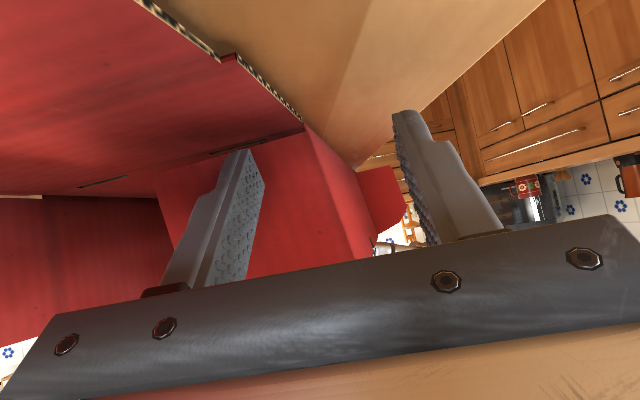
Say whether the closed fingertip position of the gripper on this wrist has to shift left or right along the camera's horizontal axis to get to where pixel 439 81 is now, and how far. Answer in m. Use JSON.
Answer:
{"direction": "right", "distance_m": 0.052}

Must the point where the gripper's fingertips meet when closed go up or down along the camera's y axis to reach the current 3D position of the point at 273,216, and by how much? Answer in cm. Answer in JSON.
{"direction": "down", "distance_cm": 2.8}

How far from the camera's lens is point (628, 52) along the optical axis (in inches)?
35.89

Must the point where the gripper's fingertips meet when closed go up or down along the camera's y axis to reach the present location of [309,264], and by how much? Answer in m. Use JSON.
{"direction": "down", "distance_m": 0.049}

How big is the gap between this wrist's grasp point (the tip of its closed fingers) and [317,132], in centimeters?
6.0

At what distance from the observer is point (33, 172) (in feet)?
0.504

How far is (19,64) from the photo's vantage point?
0.075 metres

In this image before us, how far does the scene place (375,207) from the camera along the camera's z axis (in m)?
0.404

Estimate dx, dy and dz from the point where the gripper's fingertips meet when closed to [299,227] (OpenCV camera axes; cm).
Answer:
(-1.1, 3.3, 1.3)

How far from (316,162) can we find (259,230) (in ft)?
0.137

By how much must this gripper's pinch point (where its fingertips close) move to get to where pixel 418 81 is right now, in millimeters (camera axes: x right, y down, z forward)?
(41, -31, 5)

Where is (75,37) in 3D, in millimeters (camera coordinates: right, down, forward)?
(-47, -31, 70)

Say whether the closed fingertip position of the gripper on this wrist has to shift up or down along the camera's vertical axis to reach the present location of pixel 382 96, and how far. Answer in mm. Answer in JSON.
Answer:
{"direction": "up", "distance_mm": 28}

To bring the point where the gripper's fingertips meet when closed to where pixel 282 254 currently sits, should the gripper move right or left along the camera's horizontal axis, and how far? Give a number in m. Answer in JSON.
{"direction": "left", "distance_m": 0.018}

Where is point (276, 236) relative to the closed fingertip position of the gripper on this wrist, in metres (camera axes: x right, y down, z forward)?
(-0.021, 0.037, 0.010)

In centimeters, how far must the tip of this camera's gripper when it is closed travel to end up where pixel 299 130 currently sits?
3.1

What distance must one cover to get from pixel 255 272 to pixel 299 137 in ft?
0.215

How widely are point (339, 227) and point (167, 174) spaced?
0.080 m

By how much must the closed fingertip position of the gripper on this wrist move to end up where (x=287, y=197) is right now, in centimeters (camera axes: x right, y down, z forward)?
(-1.7, 1.9, 1.4)

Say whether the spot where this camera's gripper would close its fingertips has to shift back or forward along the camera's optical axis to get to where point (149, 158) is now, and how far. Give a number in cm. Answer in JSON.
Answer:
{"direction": "forward", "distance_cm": 1.8}
